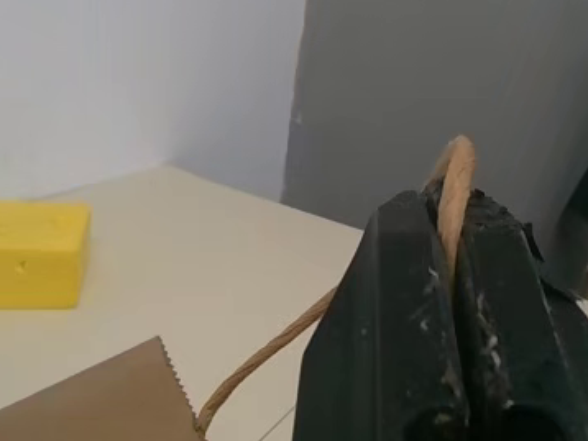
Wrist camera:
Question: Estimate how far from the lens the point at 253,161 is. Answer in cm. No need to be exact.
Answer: ~100 cm

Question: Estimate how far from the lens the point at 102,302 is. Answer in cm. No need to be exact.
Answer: ~52 cm

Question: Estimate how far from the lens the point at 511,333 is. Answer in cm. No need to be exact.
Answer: ~6 cm

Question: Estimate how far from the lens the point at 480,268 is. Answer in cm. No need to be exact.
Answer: ~7 cm

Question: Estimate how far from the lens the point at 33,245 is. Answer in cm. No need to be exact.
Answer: ~49 cm

